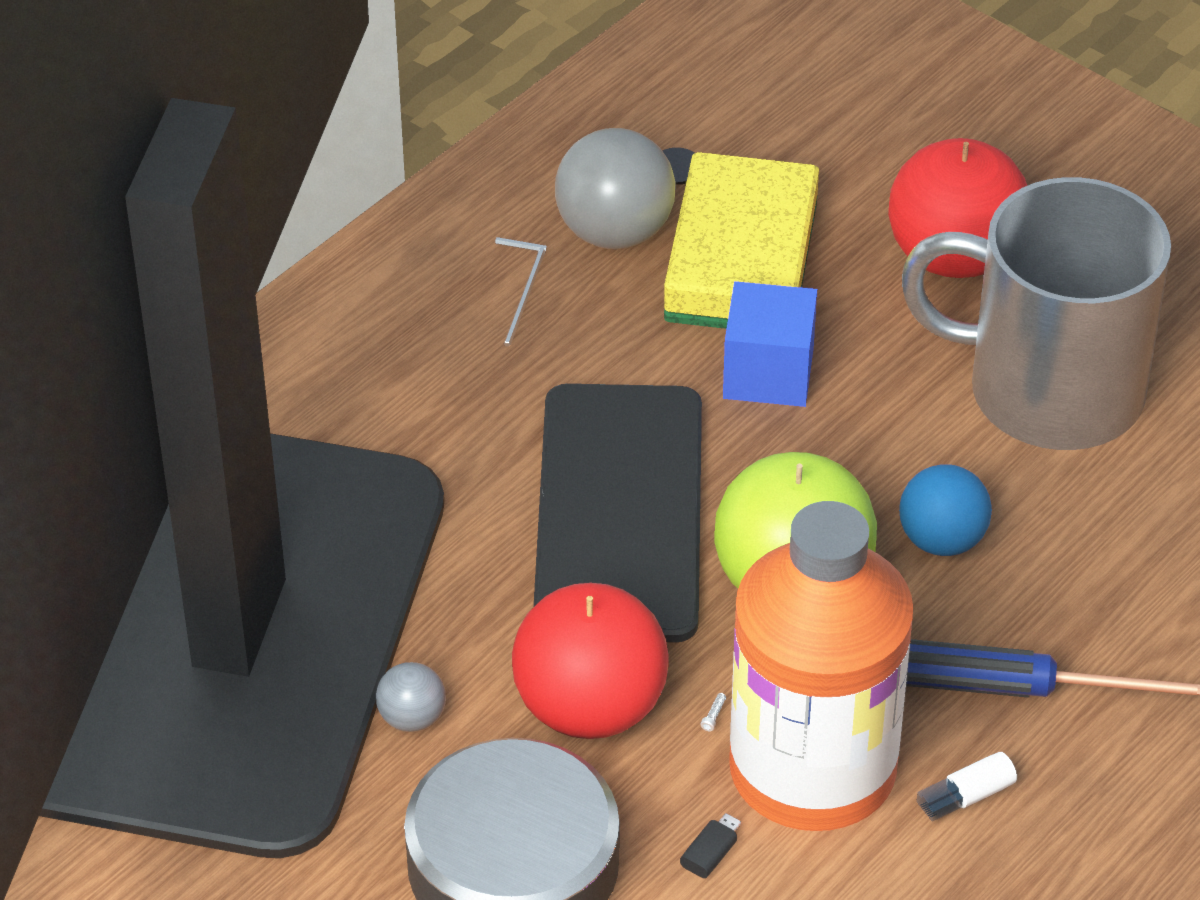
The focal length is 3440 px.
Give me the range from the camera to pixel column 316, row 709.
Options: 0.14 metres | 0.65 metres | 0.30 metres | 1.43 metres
1.43 metres

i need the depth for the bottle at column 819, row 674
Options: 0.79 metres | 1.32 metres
1.32 metres

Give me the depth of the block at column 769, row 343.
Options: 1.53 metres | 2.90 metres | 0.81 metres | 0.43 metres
1.53 metres

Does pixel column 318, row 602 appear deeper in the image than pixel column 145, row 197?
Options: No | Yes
Yes

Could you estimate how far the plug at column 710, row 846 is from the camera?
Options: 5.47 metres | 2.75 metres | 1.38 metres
1.38 metres

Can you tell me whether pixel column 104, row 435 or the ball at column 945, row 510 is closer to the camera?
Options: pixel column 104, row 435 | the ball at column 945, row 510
pixel column 104, row 435

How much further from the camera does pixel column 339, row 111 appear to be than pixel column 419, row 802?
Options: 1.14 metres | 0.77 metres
0.77 metres

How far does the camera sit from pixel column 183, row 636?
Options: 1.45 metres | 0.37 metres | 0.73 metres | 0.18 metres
1.45 metres

